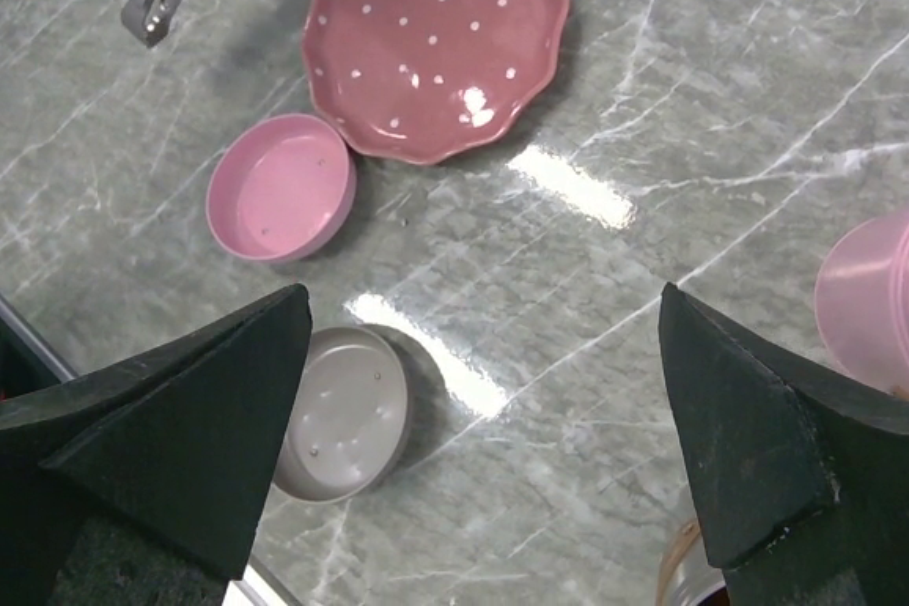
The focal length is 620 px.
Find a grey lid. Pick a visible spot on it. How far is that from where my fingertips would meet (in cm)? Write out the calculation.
Where the fingertips would meet: pixel (480, 302), depth ~ 14.9 cm
Grey lid: pixel (345, 439), depth ~ 42.2 cm
Ahead = object depth - fingertip depth = 42.2 - 14.9 = 27.3 cm
Right of the fingertips ~ -10.2 cm
Down from the fingertips ~ 12.8 cm
Total distance = sqrt(ahead**2 + right**2 + down**2) = sqrt(27.3**2 + (-10.2)**2 + 12.8**2) = 31.8 cm
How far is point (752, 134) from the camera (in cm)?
37.6
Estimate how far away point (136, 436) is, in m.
0.081
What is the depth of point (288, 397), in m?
0.136
